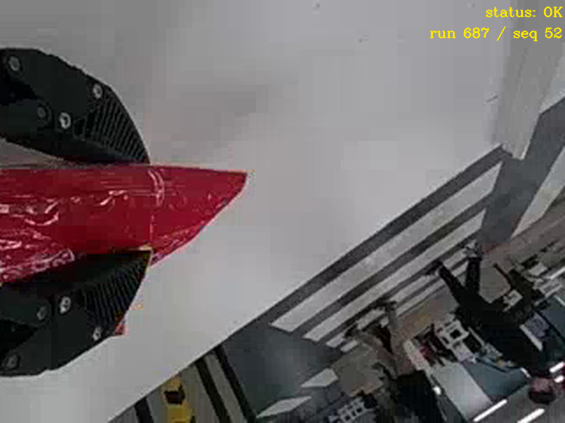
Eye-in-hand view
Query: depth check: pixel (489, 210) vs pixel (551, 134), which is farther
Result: pixel (489, 210)
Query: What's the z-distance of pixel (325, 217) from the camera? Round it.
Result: 48 cm
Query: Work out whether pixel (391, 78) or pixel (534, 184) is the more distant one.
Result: pixel (534, 184)
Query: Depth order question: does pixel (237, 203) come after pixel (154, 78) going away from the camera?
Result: yes
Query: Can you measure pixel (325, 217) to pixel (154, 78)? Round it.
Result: 29 cm
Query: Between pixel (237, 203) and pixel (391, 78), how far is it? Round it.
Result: 18 cm
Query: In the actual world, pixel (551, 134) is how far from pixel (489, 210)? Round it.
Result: 101 cm
